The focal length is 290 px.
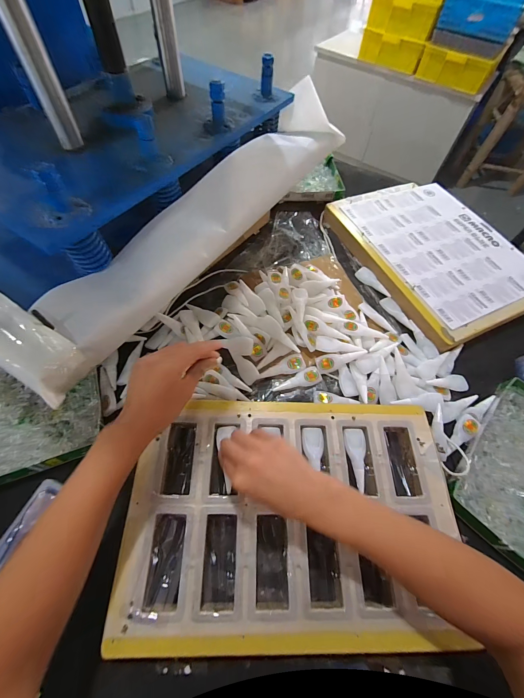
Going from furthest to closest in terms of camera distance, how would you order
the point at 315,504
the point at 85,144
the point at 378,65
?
the point at 378,65 > the point at 85,144 > the point at 315,504

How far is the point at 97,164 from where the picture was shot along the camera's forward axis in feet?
1.254

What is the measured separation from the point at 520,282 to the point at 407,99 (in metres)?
1.937

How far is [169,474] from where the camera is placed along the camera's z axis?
1.266 feet

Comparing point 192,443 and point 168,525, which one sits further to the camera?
point 192,443

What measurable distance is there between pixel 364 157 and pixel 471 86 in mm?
703

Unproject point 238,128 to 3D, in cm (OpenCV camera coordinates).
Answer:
(-3.7, -34.2, 45.2)

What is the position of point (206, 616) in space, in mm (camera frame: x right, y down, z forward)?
(-60, 290, 316)

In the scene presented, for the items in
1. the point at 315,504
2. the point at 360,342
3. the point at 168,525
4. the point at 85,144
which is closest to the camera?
the point at 315,504

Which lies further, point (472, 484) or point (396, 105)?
point (396, 105)

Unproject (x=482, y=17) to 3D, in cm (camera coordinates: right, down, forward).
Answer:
(110.5, -166.1, 146.1)

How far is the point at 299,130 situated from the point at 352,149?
2097mm

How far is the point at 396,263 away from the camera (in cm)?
59.9

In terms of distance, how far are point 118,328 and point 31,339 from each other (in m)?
0.086

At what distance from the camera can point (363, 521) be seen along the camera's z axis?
294 mm

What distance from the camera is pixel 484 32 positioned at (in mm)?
1509

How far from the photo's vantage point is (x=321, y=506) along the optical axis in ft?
0.979

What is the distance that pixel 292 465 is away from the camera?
0.311 meters

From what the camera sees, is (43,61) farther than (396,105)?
No

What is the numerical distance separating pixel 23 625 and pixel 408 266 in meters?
0.720

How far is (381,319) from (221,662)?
0.544 metres

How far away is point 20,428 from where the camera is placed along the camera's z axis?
42.9cm

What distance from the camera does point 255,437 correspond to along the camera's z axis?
330 mm
